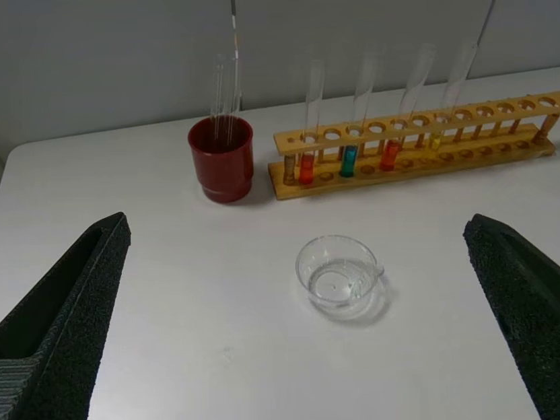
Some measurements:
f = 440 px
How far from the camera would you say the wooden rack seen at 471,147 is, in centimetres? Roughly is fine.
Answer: 61 cm.
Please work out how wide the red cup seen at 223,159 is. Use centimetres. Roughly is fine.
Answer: 7 cm.
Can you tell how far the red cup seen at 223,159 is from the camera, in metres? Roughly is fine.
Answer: 0.52 m.
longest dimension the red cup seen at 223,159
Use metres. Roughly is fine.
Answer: 0.11 m.
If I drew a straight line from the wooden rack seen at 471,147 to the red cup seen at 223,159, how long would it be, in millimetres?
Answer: 354 mm.
